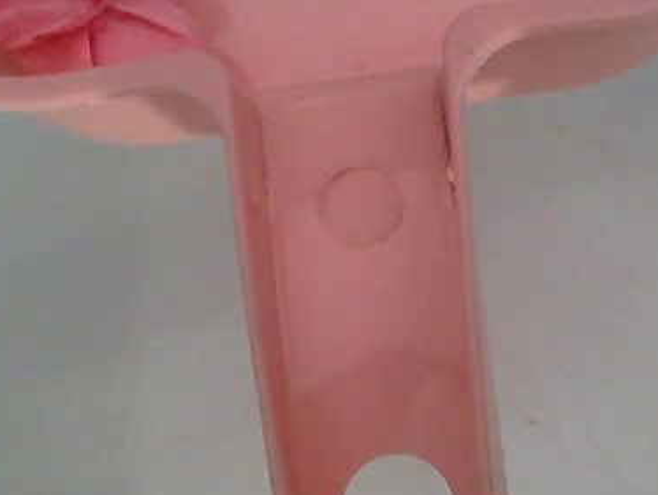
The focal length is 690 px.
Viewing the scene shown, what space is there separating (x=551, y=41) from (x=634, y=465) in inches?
8.73

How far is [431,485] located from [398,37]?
7.40 inches

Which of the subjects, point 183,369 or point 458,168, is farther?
point 183,369

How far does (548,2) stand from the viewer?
7.1cm

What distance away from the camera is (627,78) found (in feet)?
0.974

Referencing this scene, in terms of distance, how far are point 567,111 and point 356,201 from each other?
0.792ft

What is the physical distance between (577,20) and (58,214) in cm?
26.6

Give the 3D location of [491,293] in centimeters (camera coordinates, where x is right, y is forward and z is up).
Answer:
(6.6, 27.3, -1.8)

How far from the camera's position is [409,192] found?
0.080 meters

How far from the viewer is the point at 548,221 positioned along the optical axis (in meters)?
0.280

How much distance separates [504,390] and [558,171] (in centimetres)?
9.5

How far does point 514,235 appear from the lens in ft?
0.916

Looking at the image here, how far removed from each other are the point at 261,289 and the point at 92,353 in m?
0.223

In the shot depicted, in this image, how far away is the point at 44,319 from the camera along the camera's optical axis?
11.23 inches

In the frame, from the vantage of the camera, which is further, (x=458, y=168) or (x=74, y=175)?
(x=74, y=175)

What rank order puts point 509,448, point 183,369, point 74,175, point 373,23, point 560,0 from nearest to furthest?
point 560,0 < point 373,23 < point 509,448 < point 183,369 < point 74,175

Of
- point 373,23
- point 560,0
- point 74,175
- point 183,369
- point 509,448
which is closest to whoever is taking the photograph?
point 560,0

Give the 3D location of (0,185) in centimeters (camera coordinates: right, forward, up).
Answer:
(-13.5, 30.5, 2.5)

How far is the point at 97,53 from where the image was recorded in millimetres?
117

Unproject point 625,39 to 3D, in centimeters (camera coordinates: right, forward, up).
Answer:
(3.4, 7.8, 2.4)

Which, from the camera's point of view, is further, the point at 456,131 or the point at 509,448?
the point at 509,448

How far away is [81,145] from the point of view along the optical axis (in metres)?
0.308

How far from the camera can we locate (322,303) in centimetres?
8.0
